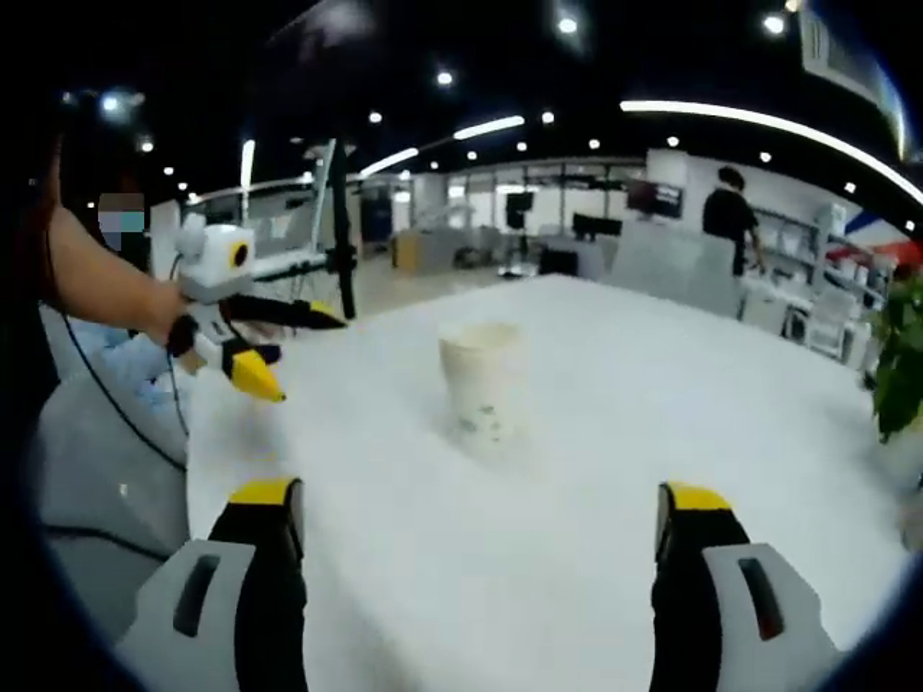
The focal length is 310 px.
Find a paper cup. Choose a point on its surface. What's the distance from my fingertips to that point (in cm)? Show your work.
Where the fingertips would meet: at (502, 474), depth ~ 12.8 cm
Paper cup: at (482, 356), depth ~ 23.5 cm
Forward = object depth - fingertip depth = 23.5 - 12.8 = 10.7 cm
Right of the fingertips ~ -0.7 cm
Down from the fingertips ~ -5.0 cm
Total distance = sqrt(forward**2 + right**2 + down**2) = sqrt(10.7**2 + (-0.7)**2 + (-5.0)**2) = 11.8 cm
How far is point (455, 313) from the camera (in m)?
0.678
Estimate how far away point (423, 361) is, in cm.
45.8
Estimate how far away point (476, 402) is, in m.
0.255
